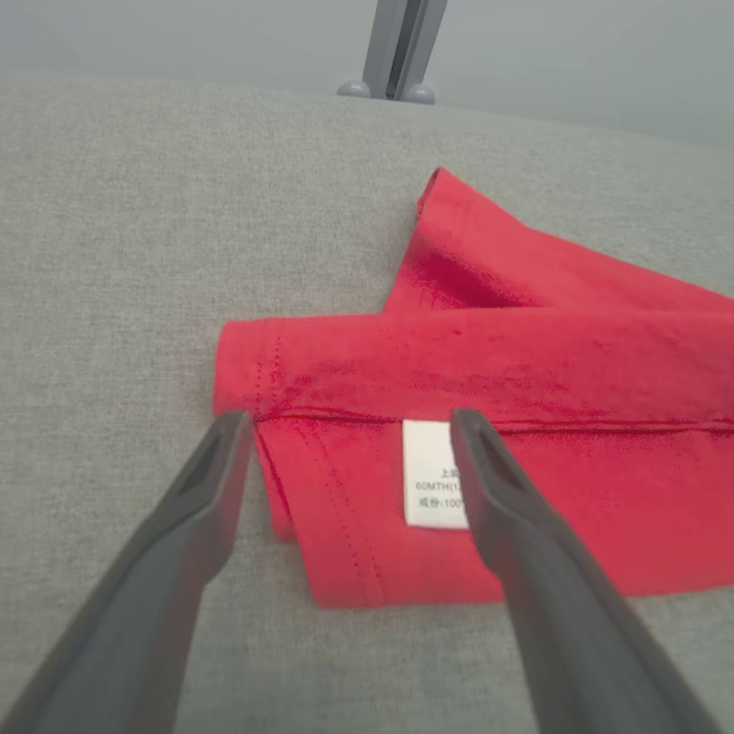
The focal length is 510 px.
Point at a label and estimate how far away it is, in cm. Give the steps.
Pixel: (432, 487)
Opposite edges: (433, 421), (436, 528)
Apparent size = sqrt((436 - 433)**2 + (528 - 421)**2) = 107 px
Actual size ~ 3.0 cm
Depth = focal length * actual size / apparent size = 510 * 3.0 / 107 = 14.3 cm
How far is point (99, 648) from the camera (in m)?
0.057
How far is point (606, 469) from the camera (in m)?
0.163
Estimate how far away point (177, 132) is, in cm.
24.6
